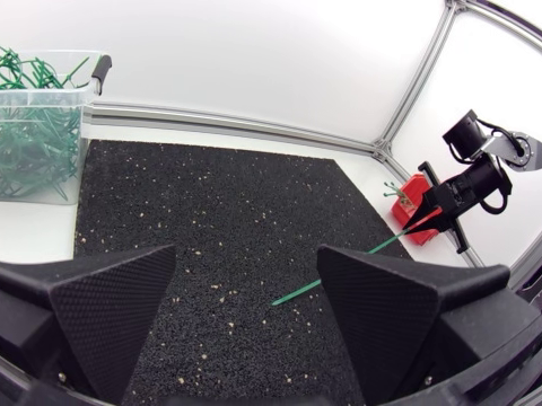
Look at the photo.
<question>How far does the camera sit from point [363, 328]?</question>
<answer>It's 73 millimetres away.</answer>
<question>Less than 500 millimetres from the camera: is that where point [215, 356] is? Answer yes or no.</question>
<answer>Yes</answer>
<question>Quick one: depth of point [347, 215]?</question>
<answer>Roughly 516 millimetres.</answer>
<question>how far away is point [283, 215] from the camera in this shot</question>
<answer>The depth is 434 millimetres.</answer>
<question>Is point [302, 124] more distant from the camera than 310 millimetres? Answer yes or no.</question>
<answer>Yes</answer>
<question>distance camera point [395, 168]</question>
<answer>Depth: 899 millimetres.</answer>
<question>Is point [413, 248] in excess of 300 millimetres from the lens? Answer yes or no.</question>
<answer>Yes</answer>
